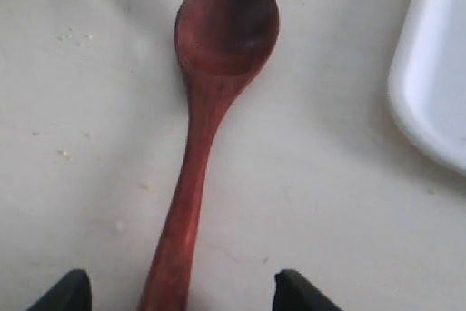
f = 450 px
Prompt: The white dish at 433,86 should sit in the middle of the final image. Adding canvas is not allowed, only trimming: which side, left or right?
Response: Left

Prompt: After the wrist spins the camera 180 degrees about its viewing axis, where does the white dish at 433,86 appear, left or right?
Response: Left

